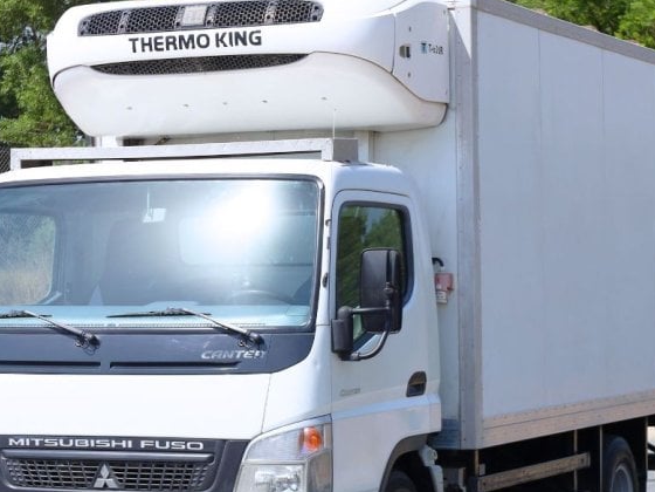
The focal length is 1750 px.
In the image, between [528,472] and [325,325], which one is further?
[528,472]

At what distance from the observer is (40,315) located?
866cm

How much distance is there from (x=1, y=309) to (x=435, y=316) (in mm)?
2322

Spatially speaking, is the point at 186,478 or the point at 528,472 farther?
the point at 528,472

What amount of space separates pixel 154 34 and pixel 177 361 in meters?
2.12

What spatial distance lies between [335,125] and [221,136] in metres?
0.69

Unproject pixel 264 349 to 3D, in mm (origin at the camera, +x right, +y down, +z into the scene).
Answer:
(-294, 487, 8226)

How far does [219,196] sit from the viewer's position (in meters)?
8.75

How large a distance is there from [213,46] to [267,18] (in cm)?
33

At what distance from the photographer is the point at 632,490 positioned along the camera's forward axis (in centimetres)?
1221

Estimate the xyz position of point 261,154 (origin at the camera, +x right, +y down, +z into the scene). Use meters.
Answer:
(-0.35, -0.48, 9.23)

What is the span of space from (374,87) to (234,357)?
1.80 m

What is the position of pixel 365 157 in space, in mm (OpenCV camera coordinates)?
(207, -482, 9598)

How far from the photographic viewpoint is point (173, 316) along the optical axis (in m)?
8.42

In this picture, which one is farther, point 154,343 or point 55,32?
point 55,32

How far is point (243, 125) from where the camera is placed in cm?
961

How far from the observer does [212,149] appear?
9.20 meters

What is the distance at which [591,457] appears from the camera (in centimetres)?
1162

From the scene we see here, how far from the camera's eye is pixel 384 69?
29.9 ft

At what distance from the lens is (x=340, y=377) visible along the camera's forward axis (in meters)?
8.39

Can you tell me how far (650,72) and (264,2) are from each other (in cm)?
405
